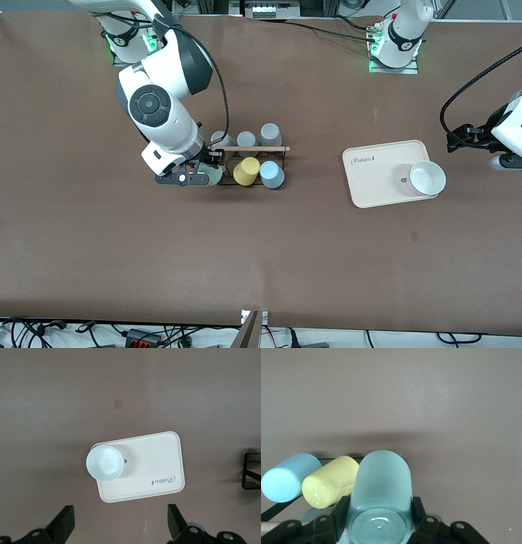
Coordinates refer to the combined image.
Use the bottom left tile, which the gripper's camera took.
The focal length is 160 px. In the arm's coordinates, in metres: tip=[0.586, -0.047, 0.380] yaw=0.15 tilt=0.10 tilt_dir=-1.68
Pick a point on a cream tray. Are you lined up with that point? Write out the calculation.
Cream tray: pixel (154, 466)
Spot straight below the gripper: (131, 445)
Error right in the picture ≈ 0.080 m
Error up in the picture ≈ -0.076 m
Picture right, in the arm's axes = (cos(yaw), sin(yaw)) = (cos(0.15), sin(0.15)) = (0.989, 0.149)
Picture up, in the arm's axes = (-sin(yaw), cos(yaw)) = (-0.149, 0.989)
Move = error right × picture right + error up × picture up = 0.080 × (0.989, 0.149) + (-0.076) × (-0.149, 0.989) = (0.090, -0.063) m
Target = tip + move = (0.586, -0.047) + (0.090, -0.063) = (0.676, -0.110) m
Distance to move = √(0.090² + (-0.063)²) = 0.110 m
Lined up (within 0.02 m)? 0.110 ≥ 0.02, so no
